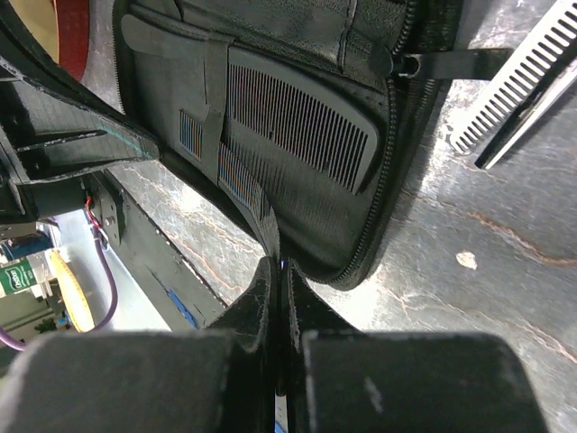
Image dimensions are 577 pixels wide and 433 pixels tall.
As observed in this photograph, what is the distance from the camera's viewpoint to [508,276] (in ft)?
0.379

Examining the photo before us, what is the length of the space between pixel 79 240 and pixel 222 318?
61.8 cm

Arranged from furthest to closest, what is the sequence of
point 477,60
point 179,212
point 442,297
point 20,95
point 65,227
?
point 65,227 → point 179,212 → point 20,95 → point 442,297 → point 477,60

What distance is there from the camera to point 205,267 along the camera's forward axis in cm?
27.9

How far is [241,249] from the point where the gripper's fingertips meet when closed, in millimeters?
88

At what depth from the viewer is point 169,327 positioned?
1.258 feet

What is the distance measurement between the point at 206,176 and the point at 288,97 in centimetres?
8.5

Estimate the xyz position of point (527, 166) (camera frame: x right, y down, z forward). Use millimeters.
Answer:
(71, -15, 102)

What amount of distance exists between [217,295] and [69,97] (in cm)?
16.7

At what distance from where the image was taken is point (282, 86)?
0.148 meters

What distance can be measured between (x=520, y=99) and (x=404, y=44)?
0.117ft

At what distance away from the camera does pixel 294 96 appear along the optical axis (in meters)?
0.145

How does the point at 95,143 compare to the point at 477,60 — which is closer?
the point at 477,60

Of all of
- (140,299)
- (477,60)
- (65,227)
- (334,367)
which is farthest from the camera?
(65,227)

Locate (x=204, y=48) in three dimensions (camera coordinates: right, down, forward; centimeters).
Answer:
(-4.2, -8.6, 17.7)

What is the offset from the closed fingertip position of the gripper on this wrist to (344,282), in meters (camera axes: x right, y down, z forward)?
(0.028, 0.009, 0.010)

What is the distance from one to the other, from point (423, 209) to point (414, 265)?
24mm

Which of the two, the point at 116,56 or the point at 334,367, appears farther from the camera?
the point at 116,56

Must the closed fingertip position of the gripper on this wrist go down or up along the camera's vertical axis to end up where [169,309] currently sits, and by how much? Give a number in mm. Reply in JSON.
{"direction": "down", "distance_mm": 74}

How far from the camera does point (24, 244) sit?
0.843m

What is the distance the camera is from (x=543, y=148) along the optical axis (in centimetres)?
9.8

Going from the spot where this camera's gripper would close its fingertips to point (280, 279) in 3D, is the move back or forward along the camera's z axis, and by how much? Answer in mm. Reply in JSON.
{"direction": "back", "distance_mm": 30}

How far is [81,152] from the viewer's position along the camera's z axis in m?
0.227

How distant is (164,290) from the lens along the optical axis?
35.8 centimetres

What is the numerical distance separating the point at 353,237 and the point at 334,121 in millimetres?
47

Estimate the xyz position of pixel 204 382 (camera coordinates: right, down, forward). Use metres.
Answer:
(-0.007, 0.015, 0.032)

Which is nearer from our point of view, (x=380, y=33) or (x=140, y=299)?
(x=380, y=33)
